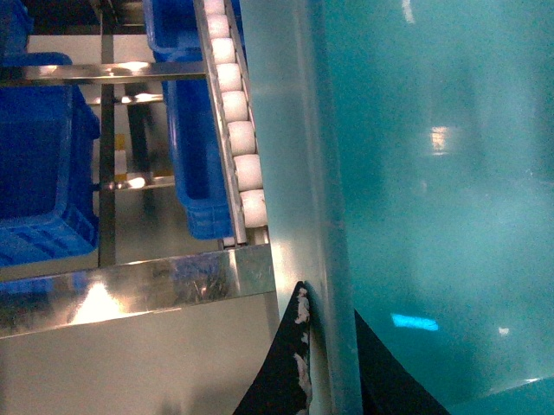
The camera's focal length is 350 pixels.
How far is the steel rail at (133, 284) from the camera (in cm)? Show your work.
Real size ≈ 3.4 cm
Endpoints: (130, 264), (138, 312)
Size in the image = √((138 − 130)² + (312 − 264)²) = 49 px
Distance = focal length × real size ÷ size in the image = 350 × 3.4 ÷ 49 = 24.3 cm
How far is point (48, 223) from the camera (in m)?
0.51
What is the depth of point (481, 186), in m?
0.18
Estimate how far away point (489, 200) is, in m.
0.18
